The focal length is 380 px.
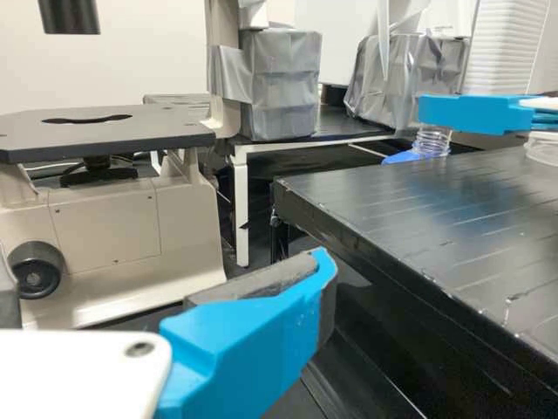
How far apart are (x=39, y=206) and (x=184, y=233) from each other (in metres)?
0.129

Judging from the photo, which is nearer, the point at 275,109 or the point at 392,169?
the point at 392,169

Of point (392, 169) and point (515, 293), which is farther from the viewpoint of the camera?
point (392, 169)

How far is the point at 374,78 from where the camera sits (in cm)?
51.3

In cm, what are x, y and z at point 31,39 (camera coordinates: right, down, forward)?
(-52.5, -36.3, 81.7)

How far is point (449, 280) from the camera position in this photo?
0.175m

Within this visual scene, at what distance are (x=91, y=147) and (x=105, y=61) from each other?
2.283 ft

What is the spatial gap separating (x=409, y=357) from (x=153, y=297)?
0.250 meters

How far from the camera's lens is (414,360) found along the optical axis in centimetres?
31.4

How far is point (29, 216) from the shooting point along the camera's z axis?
1.081 ft

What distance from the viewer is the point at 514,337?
0.467ft

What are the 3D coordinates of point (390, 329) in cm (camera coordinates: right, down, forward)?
(10.1, 10.9, 34.8)

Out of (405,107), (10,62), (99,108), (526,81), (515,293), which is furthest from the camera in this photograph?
(10,62)

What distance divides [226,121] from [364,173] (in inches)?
6.36

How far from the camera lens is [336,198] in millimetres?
270

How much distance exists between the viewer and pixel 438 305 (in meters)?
0.171

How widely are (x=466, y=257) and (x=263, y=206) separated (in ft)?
1.420

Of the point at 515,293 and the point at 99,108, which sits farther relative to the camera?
the point at 99,108

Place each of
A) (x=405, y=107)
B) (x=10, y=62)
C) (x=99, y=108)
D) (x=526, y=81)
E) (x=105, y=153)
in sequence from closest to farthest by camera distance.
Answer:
(x=105, y=153), (x=99, y=108), (x=405, y=107), (x=526, y=81), (x=10, y=62)

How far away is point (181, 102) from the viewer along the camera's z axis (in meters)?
0.720

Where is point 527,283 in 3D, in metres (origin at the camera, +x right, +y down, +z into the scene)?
(0.113, 0.033, 0.175)

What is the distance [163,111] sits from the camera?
1.408ft

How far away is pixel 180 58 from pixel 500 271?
36.30 inches
